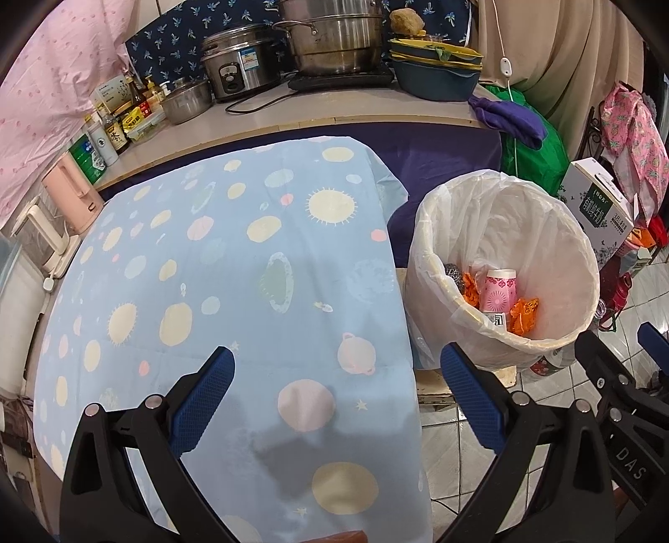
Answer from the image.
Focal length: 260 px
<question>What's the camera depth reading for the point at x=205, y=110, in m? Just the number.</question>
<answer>0.658</answer>
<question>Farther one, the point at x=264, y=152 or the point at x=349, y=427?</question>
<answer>point at x=264, y=152</answer>
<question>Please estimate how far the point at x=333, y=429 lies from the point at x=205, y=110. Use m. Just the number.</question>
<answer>0.929</answer>
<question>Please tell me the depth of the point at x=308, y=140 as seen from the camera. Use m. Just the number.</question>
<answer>0.446</answer>
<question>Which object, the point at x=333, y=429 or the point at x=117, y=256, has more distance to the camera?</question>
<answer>point at x=117, y=256</answer>
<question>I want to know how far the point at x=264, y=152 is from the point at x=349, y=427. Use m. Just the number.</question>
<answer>0.456</answer>
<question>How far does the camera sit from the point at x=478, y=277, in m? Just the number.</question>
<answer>0.397</answer>
